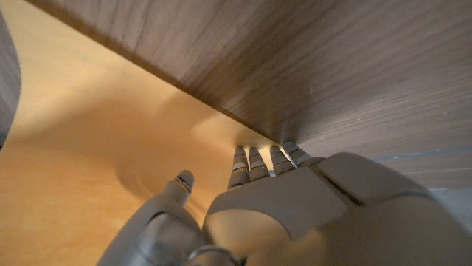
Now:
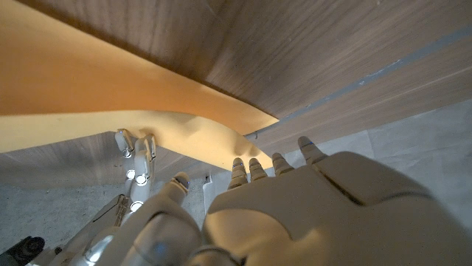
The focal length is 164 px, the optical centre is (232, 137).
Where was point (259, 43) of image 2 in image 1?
[329, 118]
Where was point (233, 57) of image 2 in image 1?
[300, 121]
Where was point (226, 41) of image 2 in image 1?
[303, 111]
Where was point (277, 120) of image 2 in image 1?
hidden
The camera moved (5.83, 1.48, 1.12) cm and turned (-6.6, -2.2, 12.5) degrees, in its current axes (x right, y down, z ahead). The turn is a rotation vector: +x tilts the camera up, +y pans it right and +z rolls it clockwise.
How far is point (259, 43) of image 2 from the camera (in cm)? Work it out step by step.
Match in image 1: (329, 118)
Lens distortion: small, but non-square pixels can throw off triangulation
Estimated depth ≈ 11.8 cm
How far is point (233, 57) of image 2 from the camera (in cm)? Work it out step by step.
Match in image 1: (300, 121)
Lens distortion: small, but non-square pixels can throw off triangulation
Estimated depth ≈ 12.6 cm
